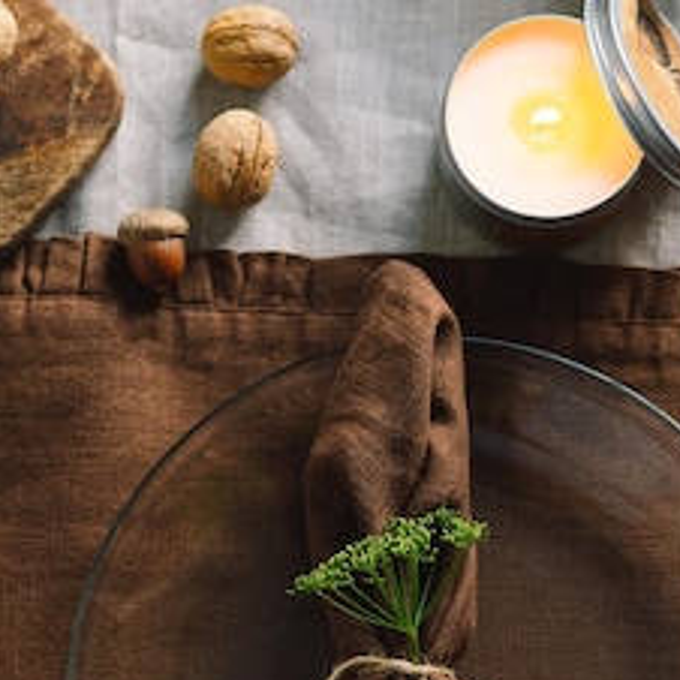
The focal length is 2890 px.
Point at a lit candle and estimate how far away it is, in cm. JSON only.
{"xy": [537, 124], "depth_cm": 92.1}
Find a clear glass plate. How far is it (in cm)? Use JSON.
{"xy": [549, 558], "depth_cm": 89.9}
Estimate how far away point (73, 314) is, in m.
0.922
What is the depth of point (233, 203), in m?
0.921
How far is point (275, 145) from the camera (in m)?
0.925
